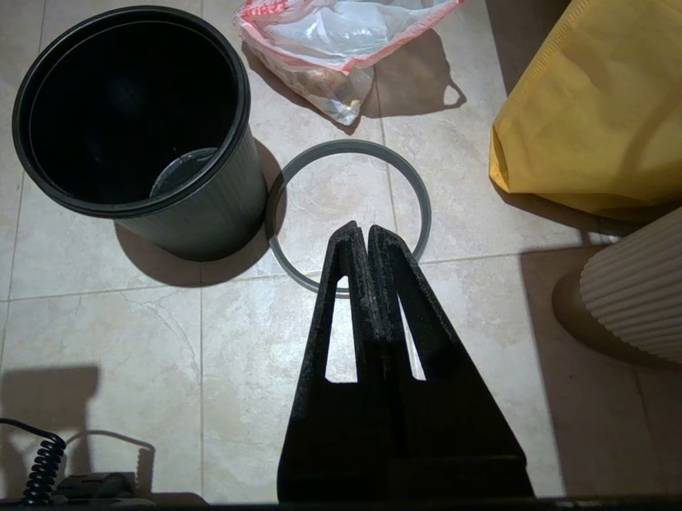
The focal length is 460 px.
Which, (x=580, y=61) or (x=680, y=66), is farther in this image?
(x=580, y=61)

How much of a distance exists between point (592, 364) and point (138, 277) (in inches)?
26.92

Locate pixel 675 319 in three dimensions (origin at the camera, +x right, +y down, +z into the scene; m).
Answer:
(0.333, 0.064, 0.455)

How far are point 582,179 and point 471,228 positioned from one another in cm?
17.2

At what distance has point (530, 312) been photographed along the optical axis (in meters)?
0.671

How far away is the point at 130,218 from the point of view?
0.463 metres

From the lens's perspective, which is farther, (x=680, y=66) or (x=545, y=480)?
(x=545, y=480)

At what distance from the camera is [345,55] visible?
26.19 inches

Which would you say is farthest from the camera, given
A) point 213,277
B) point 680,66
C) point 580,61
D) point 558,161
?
point 213,277

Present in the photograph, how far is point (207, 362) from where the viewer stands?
0.662 metres

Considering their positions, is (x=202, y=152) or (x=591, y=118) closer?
(x=591, y=118)

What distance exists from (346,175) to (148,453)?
1.656 ft

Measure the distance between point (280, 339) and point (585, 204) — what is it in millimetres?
481

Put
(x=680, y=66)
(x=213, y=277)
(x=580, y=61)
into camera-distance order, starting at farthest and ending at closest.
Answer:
1. (x=213, y=277)
2. (x=580, y=61)
3. (x=680, y=66)

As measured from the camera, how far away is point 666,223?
456 millimetres

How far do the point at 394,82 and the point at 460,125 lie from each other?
135 millimetres

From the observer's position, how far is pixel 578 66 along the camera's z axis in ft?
1.679

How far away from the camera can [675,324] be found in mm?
461

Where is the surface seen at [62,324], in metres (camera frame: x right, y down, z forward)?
(-0.427, 0.106, 0.683)

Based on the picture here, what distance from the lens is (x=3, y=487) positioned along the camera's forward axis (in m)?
0.620

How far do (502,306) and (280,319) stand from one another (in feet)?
1.074

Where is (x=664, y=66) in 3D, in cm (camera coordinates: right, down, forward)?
(30.6, -17.9, 43.4)

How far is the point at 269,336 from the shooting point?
26.41 inches
